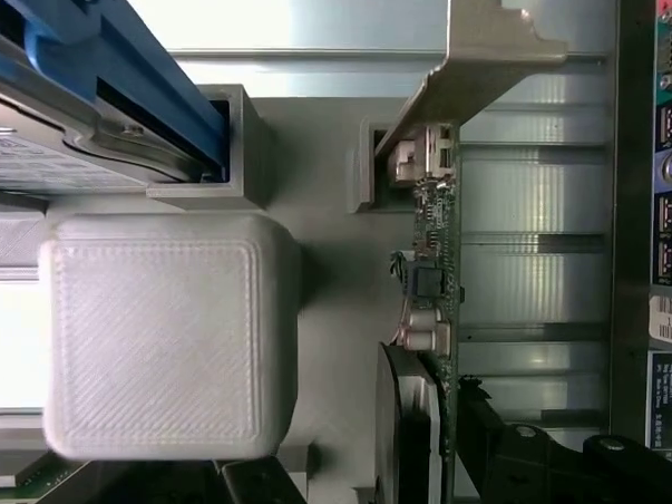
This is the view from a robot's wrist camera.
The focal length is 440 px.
1. Would you say the gpu @ x=437, y=245 is behind the spot at x=367, y=44, depth-wise, from the camera's view?
no
2. From this vantage point, how far off is the spot at x=547, y=358? Answer in a sentence.
Relative to the camera, the spot at x=547, y=358 sits at a depth of 7.7 inches.
3. How far back is the spot at x=259, y=177 relative to the spot at x=234, y=289, as seen by the camera? Answer in a sentence.
The distance from the camera to the spot at x=259, y=177 exceeds that to the spot at x=234, y=289 by 4.8 inches.
4. Straight-line distance, the gpu @ x=437, y=245 to the spot at x=367, y=44? Tell me briefly.
Straight-line distance, the gpu @ x=437, y=245 to the spot at x=367, y=44: 4.5 inches.
5. distance from camera to the spot at x=255, y=497? Answer in a sentence.
Seen from the camera, the spot at x=255, y=497 lies at a depth of 3.0 inches.
6. How far does the spot at x=621, y=137 lie from the point of view of this shot? Answer in a sentence.
The spot at x=621, y=137 is at a depth of 7.0 inches.
7. In this image, is the spot at x=526, y=242 over 10 inches away from the camera?
no
8. Please give distance of the spot at x=547, y=358 from the spot at x=621, y=137. Answer in a sentence.
As the crow flies, the spot at x=547, y=358 to the spot at x=621, y=137 is 3.9 inches.
